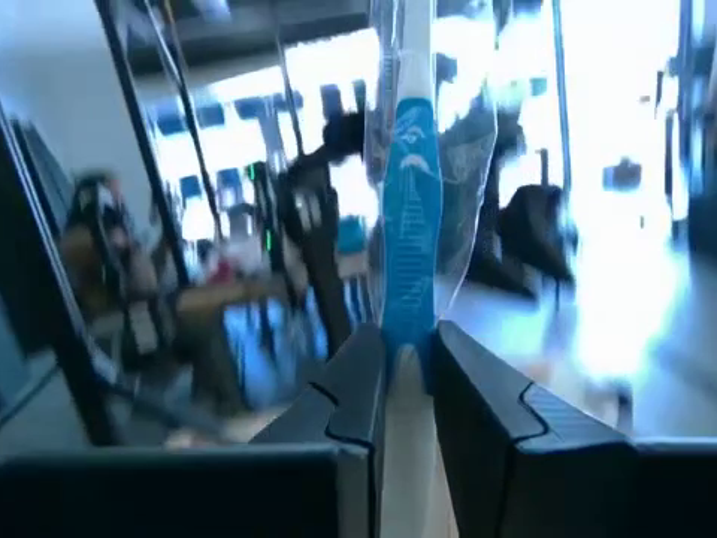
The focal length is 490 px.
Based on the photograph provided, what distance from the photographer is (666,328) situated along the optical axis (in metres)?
2.581

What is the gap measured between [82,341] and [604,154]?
4.119 m

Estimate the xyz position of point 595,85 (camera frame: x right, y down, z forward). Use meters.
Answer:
(1.879, -1.452, 3.782)

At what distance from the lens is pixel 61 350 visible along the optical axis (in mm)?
656

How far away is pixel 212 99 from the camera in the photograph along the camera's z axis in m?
3.620

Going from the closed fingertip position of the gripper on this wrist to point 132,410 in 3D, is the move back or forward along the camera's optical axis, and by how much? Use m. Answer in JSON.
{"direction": "forward", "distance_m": 0.617}

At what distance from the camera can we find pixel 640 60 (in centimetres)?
360.2

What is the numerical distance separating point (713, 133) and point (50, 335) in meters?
4.116

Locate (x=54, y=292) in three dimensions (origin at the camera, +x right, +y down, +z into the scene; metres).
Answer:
(-0.393, 0.030, 0.637)

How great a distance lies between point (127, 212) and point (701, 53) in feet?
12.748

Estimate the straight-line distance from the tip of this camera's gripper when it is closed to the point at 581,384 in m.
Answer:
0.729

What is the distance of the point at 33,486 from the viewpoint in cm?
3.5

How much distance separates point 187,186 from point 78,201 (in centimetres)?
125.2

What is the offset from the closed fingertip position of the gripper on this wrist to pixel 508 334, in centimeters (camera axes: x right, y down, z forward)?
(87.7, 36.6, 276.0)

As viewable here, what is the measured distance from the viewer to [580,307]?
3.019 meters

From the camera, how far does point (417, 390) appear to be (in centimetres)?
10.0

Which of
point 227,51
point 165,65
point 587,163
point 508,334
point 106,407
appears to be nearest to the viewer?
point 106,407

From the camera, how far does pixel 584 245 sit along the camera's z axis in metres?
3.805

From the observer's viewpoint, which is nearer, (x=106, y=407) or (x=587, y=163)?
(x=106, y=407)

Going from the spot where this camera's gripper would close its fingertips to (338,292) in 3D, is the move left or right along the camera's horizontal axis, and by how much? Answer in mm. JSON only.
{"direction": "left", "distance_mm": 42}

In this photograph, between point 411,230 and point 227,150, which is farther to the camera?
point 227,150

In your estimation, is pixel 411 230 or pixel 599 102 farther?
pixel 599 102

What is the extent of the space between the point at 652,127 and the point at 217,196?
326.3 centimetres

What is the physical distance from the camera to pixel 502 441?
2.57 inches

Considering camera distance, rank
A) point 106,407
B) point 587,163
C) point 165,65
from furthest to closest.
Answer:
point 587,163
point 165,65
point 106,407

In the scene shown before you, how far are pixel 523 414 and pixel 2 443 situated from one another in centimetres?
329.4

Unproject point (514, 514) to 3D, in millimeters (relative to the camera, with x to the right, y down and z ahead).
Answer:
(21, 32, 63)
